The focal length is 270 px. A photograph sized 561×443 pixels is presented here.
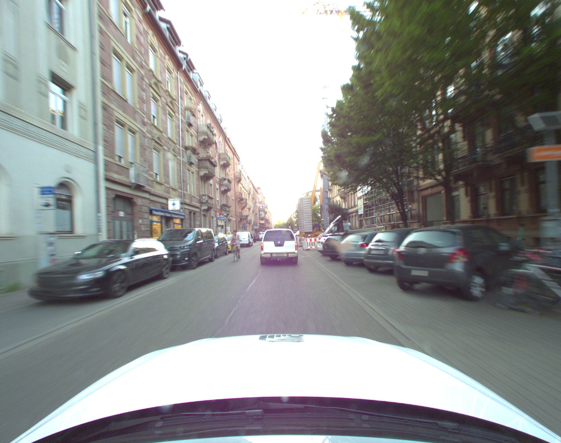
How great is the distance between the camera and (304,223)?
32.3m

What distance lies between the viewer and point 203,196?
28.2m

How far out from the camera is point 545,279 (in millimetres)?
4328

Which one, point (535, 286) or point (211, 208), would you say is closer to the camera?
point (535, 286)

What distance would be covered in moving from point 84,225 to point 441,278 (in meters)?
12.5

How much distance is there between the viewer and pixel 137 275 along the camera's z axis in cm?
750

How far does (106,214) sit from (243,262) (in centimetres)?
672

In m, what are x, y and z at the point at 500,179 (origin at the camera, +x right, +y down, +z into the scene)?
(11.95, -2.25, 15.03)

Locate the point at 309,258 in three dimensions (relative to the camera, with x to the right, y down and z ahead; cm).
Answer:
(173, 220, 1632)

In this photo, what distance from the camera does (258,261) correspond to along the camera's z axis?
14484 millimetres

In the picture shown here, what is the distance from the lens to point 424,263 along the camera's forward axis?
229 inches

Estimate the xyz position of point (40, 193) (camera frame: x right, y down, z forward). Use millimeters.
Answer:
(-7613, -855, 8566)

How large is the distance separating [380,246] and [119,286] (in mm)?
7790

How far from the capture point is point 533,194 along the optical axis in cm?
1305

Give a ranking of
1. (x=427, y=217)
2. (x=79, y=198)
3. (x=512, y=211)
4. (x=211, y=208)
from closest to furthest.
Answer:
(x=79, y=198) → (x=512, y=211) → (x=427, y=217) → (x=211, y=208)

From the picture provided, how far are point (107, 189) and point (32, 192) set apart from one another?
3630mm

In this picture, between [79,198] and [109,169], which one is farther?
[109,169]

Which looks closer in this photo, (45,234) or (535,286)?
(535,286)

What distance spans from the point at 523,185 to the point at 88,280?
18.0 m

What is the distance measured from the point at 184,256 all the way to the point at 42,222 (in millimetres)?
4743

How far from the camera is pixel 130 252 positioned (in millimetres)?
7435

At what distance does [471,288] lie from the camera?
5.39m

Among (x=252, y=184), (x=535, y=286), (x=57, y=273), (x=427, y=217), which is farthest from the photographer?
(x=252, y=184)
